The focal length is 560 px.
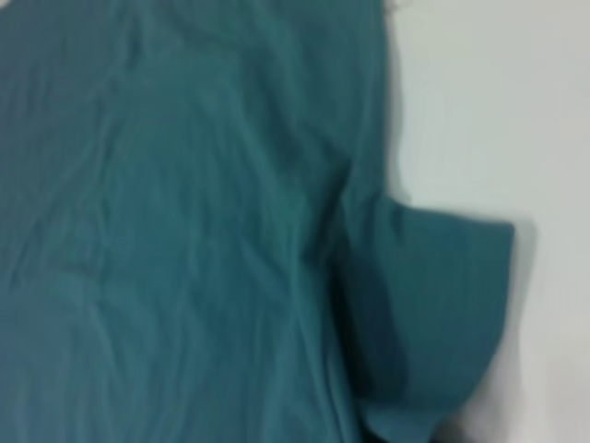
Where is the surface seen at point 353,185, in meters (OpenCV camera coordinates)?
(0.030, -0.022, 0.315)

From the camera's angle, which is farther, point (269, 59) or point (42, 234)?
point (42, 234)

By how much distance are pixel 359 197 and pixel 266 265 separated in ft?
0.225

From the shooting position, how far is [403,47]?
341 millimetres

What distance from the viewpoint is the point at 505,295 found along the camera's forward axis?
10.01 inches

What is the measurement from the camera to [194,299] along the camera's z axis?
352 mm

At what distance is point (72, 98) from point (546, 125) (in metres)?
0.423

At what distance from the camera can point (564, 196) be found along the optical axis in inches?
10.14

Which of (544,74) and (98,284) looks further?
(98,284)

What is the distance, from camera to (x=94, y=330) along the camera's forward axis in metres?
0.392

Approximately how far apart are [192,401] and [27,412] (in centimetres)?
15.2

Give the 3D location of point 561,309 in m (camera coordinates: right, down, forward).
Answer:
(0.111, 0.037, 0.241)

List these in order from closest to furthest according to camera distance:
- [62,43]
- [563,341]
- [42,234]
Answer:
1. [563,341]
2. [42,234]
3. [62,43]

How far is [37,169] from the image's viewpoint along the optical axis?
1.681ft

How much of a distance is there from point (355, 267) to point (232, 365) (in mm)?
92

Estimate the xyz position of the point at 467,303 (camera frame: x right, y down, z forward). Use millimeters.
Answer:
(78, 37, 261)

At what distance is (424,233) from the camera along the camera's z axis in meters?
0.286

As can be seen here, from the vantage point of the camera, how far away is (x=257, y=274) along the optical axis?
330mm

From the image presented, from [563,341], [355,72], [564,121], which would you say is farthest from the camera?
[355,72]

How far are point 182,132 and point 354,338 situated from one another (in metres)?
0.221

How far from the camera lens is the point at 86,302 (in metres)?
0.407

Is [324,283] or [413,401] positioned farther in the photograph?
[324,283]

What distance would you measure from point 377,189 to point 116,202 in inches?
8.73
